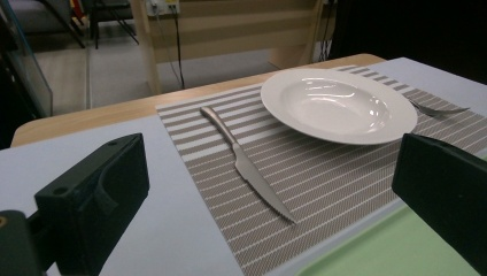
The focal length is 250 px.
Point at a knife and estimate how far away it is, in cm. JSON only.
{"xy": [247, 169], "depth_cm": 28.5}
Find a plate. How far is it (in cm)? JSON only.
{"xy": [339, 106], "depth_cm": 39.9}
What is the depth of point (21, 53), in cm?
121.1
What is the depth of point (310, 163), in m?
0.30
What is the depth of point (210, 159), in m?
0.30
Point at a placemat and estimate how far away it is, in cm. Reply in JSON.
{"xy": [329, 177], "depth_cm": 28.1}
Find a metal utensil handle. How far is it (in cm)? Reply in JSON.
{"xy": [207, 110], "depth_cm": 37.4}
